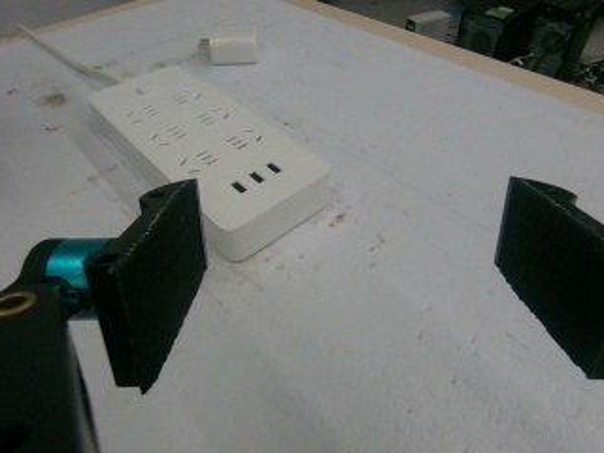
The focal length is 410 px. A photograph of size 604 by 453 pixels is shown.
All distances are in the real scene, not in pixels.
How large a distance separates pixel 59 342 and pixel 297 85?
1.267 feet

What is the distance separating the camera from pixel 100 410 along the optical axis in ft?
0.655

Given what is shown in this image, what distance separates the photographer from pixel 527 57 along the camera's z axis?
147.9 centimetres

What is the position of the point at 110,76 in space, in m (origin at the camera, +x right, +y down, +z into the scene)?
(-0.194, -0.152, 0.422)

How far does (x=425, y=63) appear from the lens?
17.19 inches

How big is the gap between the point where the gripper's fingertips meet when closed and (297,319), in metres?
0.126

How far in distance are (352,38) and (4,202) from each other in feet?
1.277

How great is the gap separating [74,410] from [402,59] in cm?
46.7

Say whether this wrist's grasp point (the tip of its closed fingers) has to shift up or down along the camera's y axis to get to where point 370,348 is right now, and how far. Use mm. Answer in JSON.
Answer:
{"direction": "down", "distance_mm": 58}

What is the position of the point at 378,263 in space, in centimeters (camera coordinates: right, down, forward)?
(4.8, 2.3, 25.3)

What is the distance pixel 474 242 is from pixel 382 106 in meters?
0.174

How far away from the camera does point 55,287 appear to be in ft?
0.257

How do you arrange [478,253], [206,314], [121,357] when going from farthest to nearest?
[478,253], [206,314], [121,357]

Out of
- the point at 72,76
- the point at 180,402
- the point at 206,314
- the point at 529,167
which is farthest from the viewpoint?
the point at 72,76

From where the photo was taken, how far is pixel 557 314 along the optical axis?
0.088 meters

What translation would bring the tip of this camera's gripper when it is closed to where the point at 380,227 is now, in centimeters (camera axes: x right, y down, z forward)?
(3.9, -0.6, 16.1)

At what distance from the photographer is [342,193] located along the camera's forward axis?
29.8 centimetres

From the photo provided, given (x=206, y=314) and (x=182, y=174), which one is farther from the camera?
(x=182, y=174)

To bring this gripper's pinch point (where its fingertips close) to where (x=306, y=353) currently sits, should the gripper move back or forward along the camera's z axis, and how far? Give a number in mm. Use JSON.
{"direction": "forward", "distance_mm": 102}

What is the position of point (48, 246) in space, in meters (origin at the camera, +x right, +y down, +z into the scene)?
(-0.052, 0.004, 0.086)

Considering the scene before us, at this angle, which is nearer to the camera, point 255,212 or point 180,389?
point 180,389

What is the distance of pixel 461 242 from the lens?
0.262 m

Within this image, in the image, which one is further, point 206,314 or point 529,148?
point 529,148

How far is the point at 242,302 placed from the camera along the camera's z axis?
23.8 centimetres

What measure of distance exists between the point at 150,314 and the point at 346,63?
0.417m

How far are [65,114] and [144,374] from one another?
1.269 feet

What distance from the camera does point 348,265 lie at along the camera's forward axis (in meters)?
0.253
